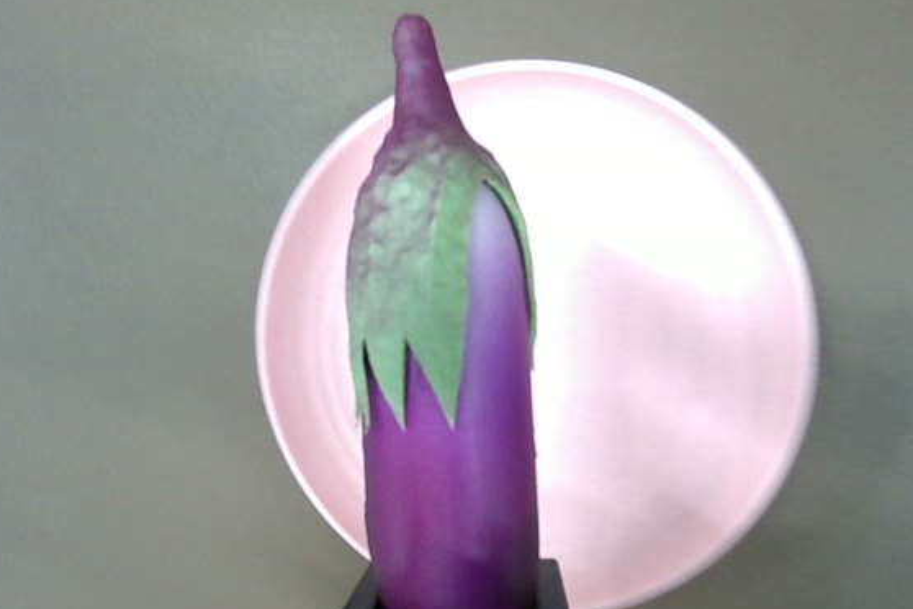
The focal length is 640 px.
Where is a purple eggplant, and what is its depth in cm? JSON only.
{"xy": [439, 262], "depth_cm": 10.7}
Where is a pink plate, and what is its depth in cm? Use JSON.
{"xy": [674, 374], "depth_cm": 23.0}
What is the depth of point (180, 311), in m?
0.273
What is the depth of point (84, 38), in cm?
26.2
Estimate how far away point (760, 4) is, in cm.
21.5
